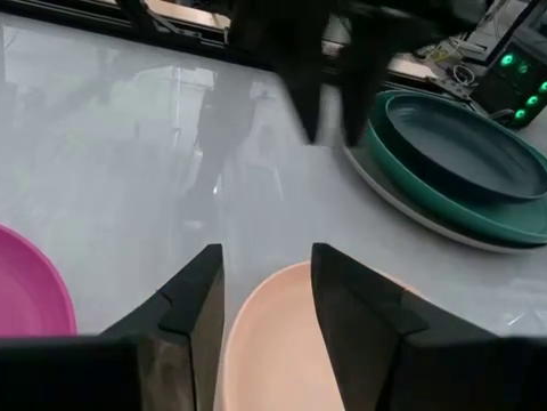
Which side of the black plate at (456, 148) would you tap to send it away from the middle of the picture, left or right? Left.
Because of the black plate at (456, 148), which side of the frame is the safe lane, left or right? Left.
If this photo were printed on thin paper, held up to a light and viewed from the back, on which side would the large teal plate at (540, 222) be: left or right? Left.
